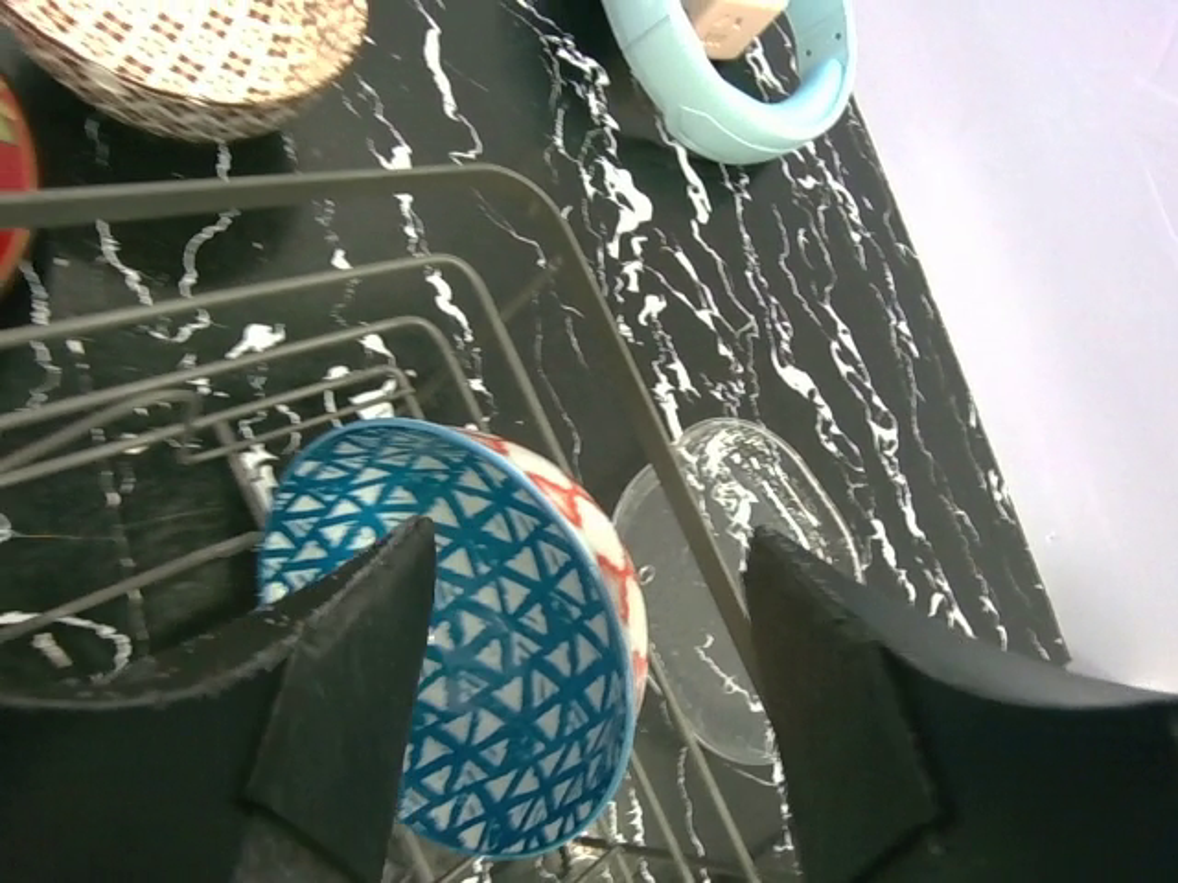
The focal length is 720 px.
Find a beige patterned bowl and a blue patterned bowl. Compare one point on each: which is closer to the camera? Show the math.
Beige patterned bowl: pixel (181, 68), depth ≈ 26.0 cm
Blue patterned bowl: pixel (521, 740), depth ≈ 20.2 cm
Compare the depths: 20.2 < 26.0
Closer to the camera: blue patterned bowl
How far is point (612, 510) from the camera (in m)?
0.323
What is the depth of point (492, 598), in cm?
21.5
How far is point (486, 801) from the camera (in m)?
0.197
